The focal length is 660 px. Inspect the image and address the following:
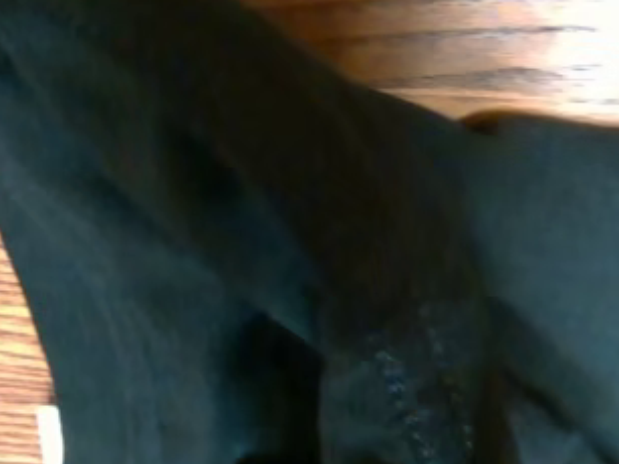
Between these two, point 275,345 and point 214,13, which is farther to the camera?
point 275,345

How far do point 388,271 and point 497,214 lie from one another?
2.8 cm

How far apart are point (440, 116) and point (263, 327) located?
0.178 ft

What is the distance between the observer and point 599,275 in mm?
124

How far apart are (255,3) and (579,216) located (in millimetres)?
70

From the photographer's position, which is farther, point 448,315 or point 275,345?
point 275,345

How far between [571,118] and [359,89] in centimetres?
3.8

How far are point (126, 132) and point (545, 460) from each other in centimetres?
11.3

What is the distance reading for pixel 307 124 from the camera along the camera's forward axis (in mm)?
110

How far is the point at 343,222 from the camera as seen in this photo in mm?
109

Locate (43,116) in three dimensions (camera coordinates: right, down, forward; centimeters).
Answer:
(-4.6, -2.0, 12.1)

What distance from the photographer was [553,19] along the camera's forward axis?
0.354ft

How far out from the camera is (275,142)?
4.26 inches

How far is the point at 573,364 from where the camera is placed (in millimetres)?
133

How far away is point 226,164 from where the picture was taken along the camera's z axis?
0.359 ft

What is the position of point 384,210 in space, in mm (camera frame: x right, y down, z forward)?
(13, -4, 111)

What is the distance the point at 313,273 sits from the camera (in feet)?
0.355

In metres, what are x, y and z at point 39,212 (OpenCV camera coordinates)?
(-0.053, -0.004, 0.136)

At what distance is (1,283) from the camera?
0.495 ft

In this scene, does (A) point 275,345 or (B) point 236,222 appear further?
(A) point 275,345

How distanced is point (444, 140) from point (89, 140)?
62 millimetres
